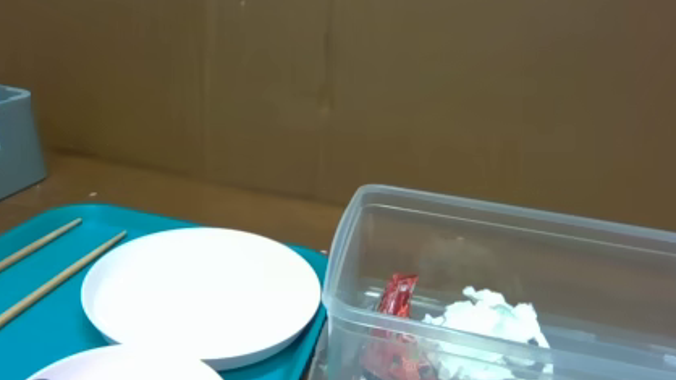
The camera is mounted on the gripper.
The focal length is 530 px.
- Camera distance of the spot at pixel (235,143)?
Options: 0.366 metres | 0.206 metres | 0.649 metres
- 0.649 metres
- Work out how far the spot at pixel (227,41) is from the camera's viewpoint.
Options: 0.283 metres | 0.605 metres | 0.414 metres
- 0.605 metres
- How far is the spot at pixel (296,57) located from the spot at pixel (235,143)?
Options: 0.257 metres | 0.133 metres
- 0.133 metres
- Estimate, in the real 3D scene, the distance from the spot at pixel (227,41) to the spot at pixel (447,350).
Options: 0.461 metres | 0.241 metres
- 0.461 metres
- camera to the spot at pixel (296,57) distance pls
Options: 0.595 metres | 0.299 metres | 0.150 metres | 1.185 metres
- 0.595 metres
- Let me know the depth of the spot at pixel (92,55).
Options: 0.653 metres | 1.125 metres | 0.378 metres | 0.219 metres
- 0.653 metres
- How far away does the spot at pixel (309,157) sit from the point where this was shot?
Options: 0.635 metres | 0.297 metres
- 0.635 metres
